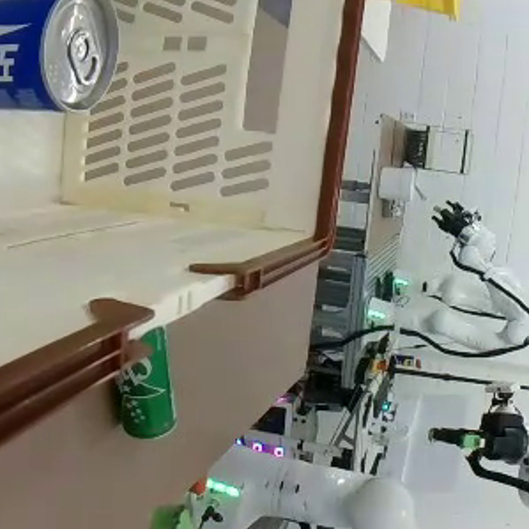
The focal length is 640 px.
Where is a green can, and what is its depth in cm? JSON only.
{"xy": [144, 386], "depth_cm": 53.0}
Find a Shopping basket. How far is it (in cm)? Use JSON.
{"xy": [218, 80], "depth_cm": 38.6}
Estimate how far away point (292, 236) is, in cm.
37.6
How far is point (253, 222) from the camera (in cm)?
40.1
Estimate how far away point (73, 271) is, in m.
0.234
